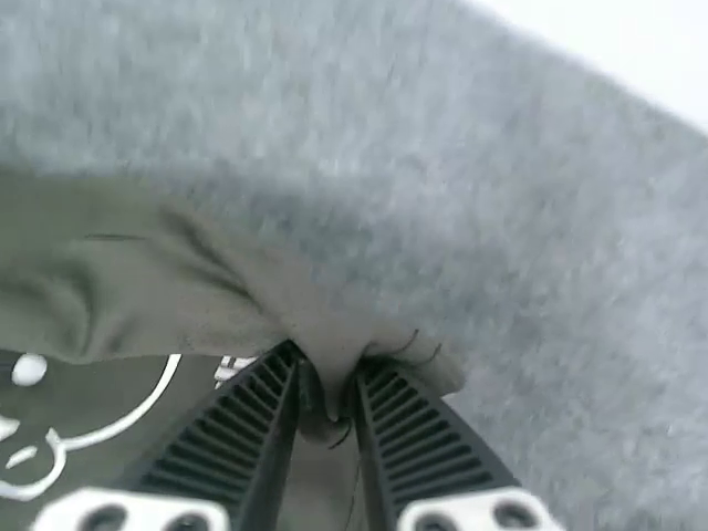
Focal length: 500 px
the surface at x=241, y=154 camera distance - 22.5 centimetres.
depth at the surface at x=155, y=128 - 21.9 centimetres.
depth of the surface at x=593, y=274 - 25.7 centimetres.
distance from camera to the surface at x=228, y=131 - 22.6 centimetres.
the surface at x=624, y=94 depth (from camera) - 27.8 centimetres.
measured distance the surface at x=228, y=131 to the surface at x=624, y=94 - 21.5 centimetres.
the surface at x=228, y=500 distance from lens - 7.9 centimetres.
